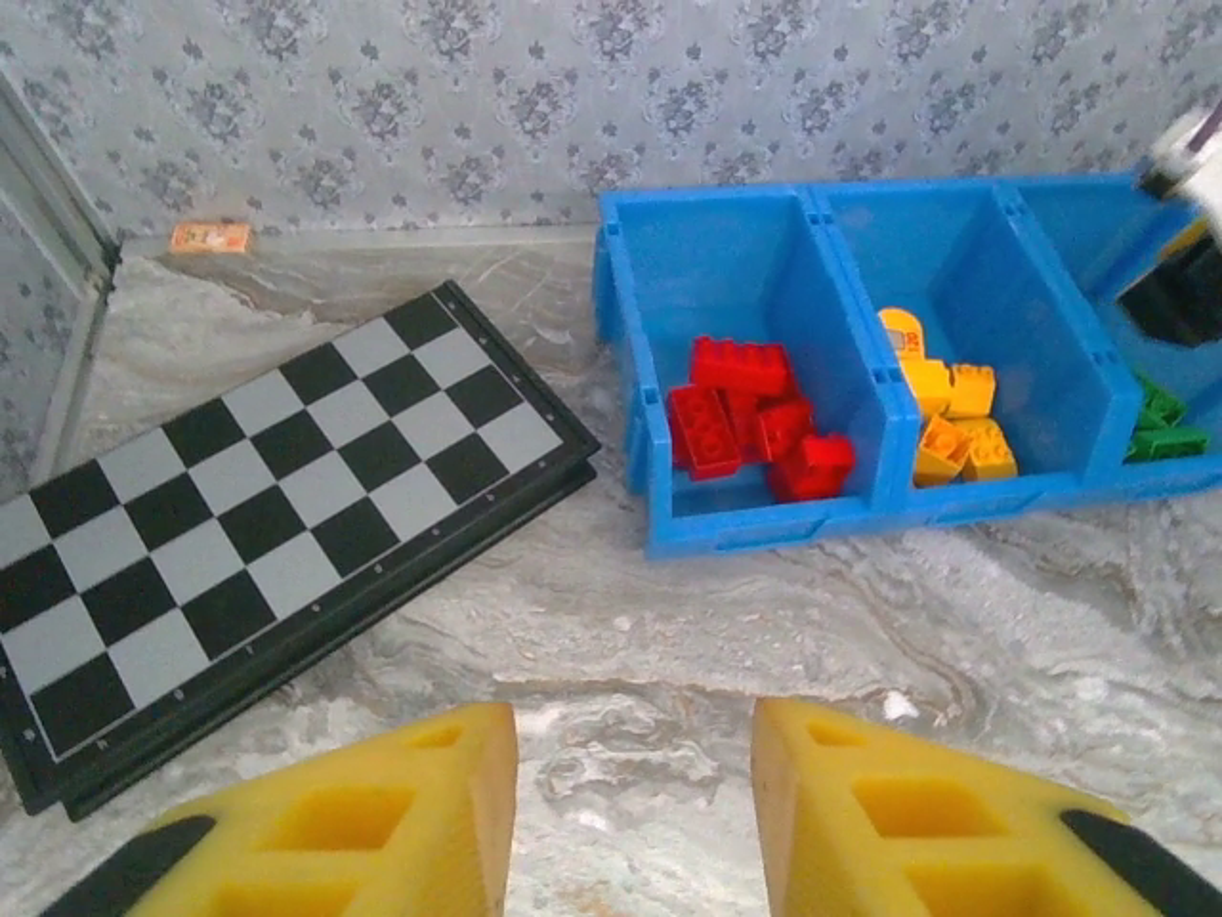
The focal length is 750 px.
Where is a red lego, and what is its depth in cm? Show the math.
Position in the image: (812, 472)
Edge pixels: (772, 468), (852, 468)
Apparent size = 852 − 772 = 80 px
True size ≈ 5.4 cm
Depth = focal length × true size ÷ apparent size = 750 × 5.4 ÷ 80 = 50.6 cm
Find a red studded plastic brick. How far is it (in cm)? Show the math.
Position in the image: (722, 363)
Edge pixels: (691, 361), (792, 373)
Apparent size = √((792 − 691)² + (373 − 361)²) = 102 px
True size ≈ 7.2 cm
Depth = focal length × true size ÷ apparent size = 750 × 7.2 ÷ 102 = 52.9 cm
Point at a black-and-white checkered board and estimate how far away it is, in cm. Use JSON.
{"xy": [210, 554], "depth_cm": 43.4}
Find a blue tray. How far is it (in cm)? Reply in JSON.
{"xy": [1012, 268], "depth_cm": 53.4}
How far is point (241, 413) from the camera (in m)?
0.482
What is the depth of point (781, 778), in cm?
7.8
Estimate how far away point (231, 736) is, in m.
0.423
